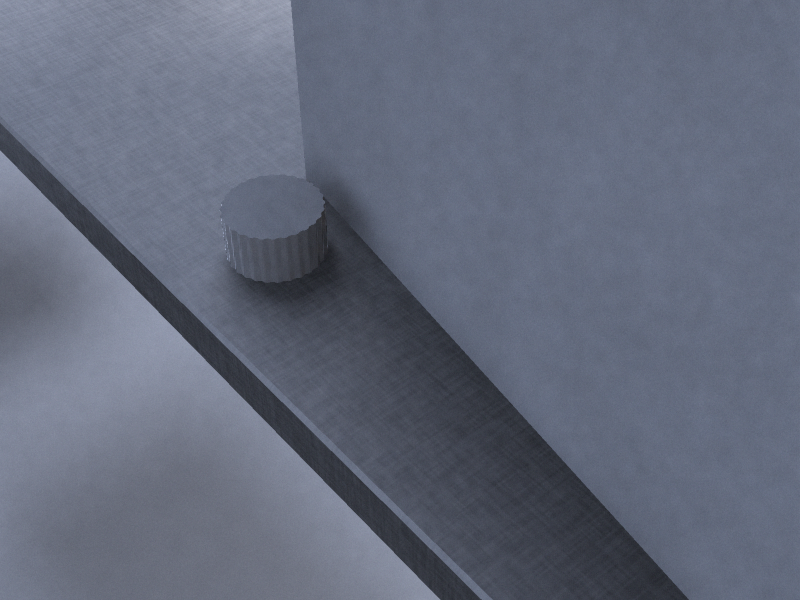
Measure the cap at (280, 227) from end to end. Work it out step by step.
Real span ~ 4.5 cm
Endpoints: (224, 236), (325, 220)
Span in the image = sqrt((325 - 224)**2 + (236 - 220)**2) = 102 px
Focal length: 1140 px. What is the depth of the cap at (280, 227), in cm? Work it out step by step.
Depth = focal length * real span / span in the image = 1140 * 4.5 / 102 = 50.3 cm
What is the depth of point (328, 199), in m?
0.55
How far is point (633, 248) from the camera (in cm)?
34.1
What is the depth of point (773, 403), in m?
0.31
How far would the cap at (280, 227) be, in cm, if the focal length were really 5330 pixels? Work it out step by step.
Depth = focal length * real span / span in the image = 5330 * 4.5 / 102 = 235.1 cm
